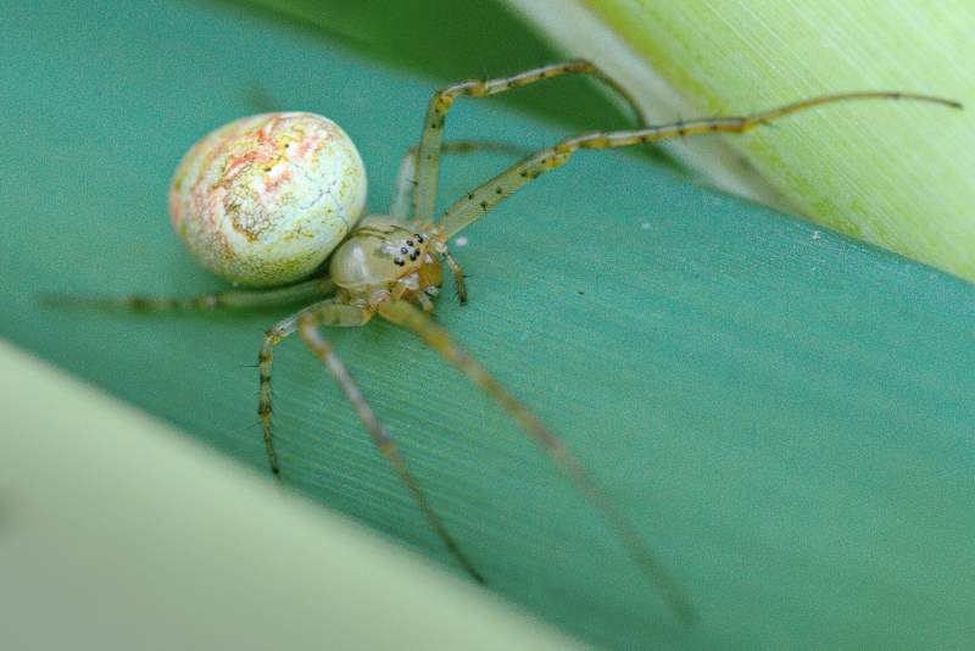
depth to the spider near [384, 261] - 0.020 m
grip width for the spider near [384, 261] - 0.008 m
